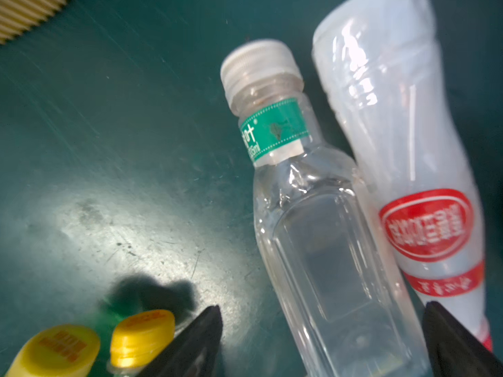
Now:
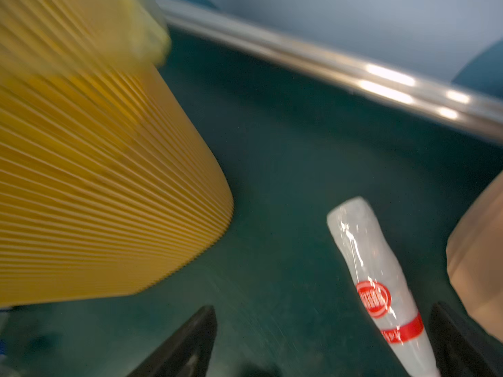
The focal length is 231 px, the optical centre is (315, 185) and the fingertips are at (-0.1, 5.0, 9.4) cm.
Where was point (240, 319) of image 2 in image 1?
[116, 202]
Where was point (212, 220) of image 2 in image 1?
out of view
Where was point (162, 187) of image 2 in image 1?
out of view
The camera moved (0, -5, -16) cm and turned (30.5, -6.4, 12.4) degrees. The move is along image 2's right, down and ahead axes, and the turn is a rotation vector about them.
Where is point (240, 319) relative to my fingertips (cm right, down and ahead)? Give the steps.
Same point in image 1: (116, 202)
Lens distortion: small
Without the rotation = (116, 202) rotated by (-30.5, 6.4, -12.4) degrees = (137, 387)
Shift in x = 137 − 240 = -103 px
Pixels from centre = 137 − 315 = -178 px
Depth = (focal length × move right − pixels from centre × move ahead) / shift = (231 × 0 − (-178) × (-16)) / (-103) = (0 − 2848) / (-103) = -2848 / (-103) = 27.7 cm
Right of the camera ≈ -9.1 cm
Down from the camera ≈ 15.1 cm
Offset = (right, down, depth) − fingertips = (-9.1, 15.1, 27.7) − (-0.1, 5.0, 9.4) = (-9.0, 10.1, 18.3) cm
Between the fingers? no
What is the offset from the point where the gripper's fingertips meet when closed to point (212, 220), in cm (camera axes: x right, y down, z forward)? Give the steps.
Same point in image 1: out of view, so can't triangulate
Depth by eye ≈ 28.0 cm
Right of the camera ≈ -12.6 cm
Down from the camera ≈ 4.0 cm
Offset = (right, down, depth) − fingertips = (-12.6, 4.0, 28.0) − (-0.1, 5.0, 9.4) = (-12.5, -1.0, 18.6) cm
Between the fingers? no
